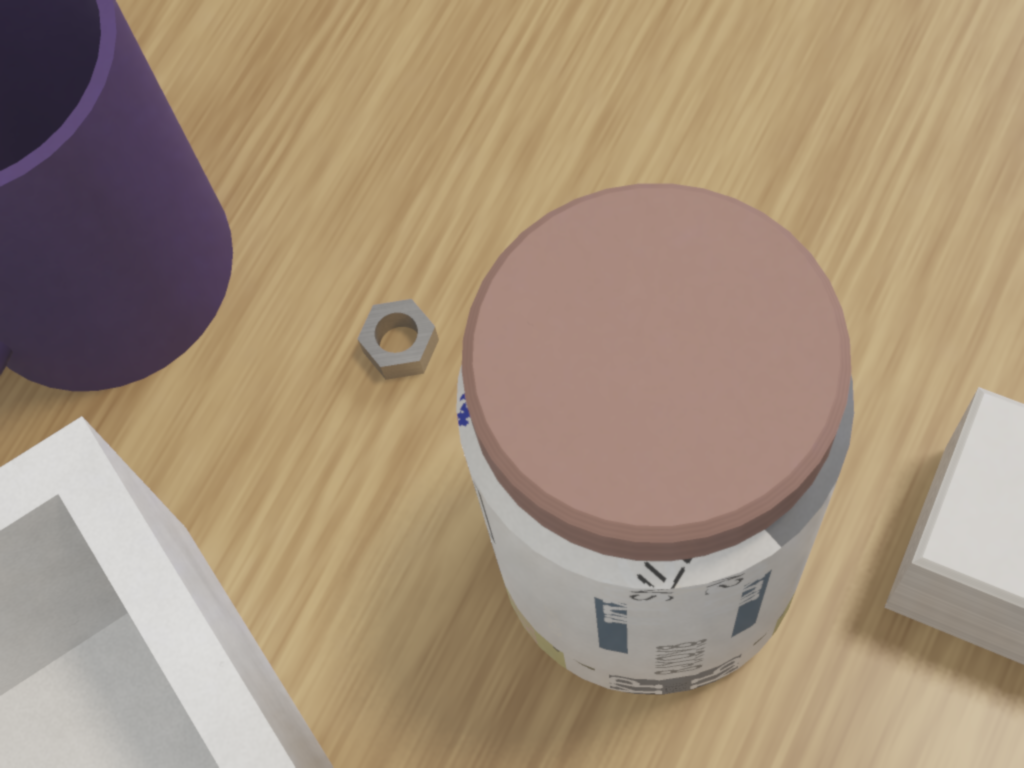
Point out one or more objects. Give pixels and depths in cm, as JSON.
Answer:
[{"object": "nut", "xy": [393, 319], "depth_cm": 38.2}]

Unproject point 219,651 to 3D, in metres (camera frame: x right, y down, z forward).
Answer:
(-0.052, 0.047, 0.283)

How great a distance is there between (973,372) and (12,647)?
0.223 meters

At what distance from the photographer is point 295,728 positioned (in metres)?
0.321

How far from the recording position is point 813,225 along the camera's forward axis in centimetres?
38.8

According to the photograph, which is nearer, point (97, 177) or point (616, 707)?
point (97, 177)

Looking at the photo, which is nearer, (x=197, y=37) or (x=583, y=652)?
(x=583, y=652)

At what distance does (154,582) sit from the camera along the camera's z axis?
0.948 feet

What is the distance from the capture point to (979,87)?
15.69 inches

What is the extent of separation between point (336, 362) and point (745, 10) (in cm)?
13.9

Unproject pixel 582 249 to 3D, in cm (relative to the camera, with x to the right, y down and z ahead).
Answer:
(1.1, -2.2, 25.9)

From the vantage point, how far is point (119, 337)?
0.364 metres

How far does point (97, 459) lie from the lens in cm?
29.8

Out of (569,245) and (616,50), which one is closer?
(569,245)

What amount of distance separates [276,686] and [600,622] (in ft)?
0.283

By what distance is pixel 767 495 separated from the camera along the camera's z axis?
0.242 m

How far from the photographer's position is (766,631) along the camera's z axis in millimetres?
328

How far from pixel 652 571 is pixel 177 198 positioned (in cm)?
15.1
